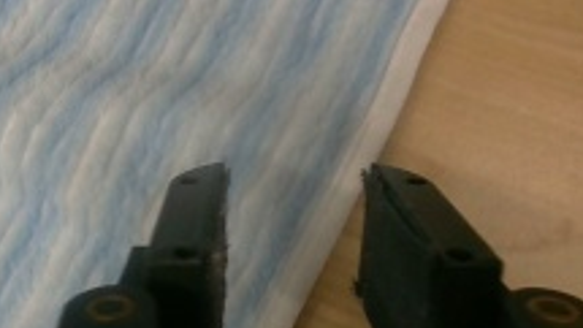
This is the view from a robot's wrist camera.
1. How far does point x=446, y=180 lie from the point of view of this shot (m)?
about 0.143 m
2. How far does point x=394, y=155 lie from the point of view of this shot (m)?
about 0.144 m
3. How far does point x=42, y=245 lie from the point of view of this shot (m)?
about 0.136 m
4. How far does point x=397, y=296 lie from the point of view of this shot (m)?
about 0.088 m
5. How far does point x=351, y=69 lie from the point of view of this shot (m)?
about 0.149 m
